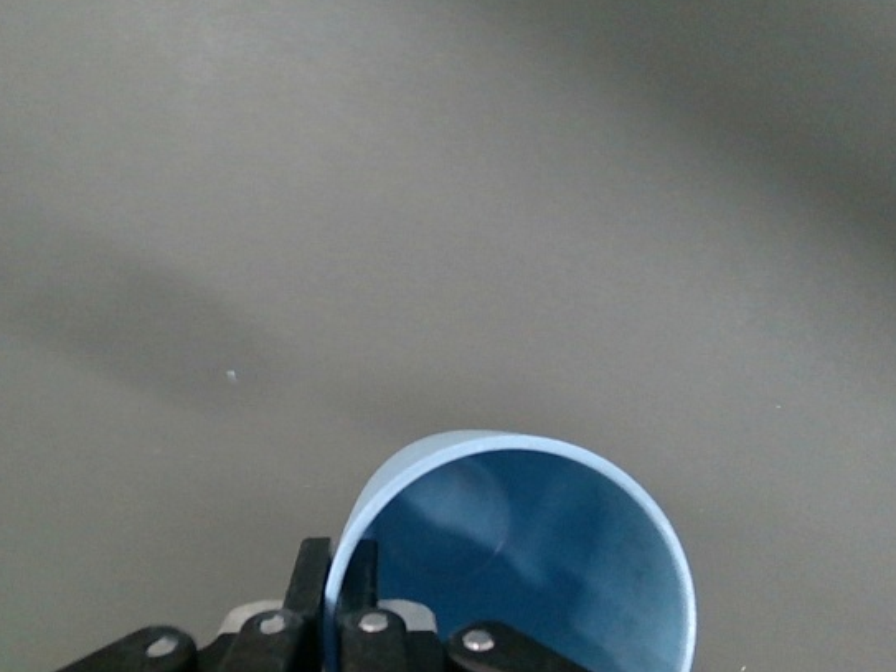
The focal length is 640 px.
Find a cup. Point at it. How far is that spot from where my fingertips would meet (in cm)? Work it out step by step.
Where the fingertips would meet: at (341, 604), depth: about 16.4 cm
Cup: at (525, 532), depth: about 21.2 cm
Forward = object depth - fingertip depth = 21.2 - 16.4 = 4.8 cm
Right of the fingertips: about 5.8 cm
Down from the fingertips: about -0.6 cm
Total distance = sqrt(forward^2 + right^2 + down^2) = sqrt(4.8^2 + 5.8^2 + (-0.6)^2) = 7.6 cm
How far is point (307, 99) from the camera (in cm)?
38.4
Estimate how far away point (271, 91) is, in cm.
38.3
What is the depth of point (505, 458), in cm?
22.1
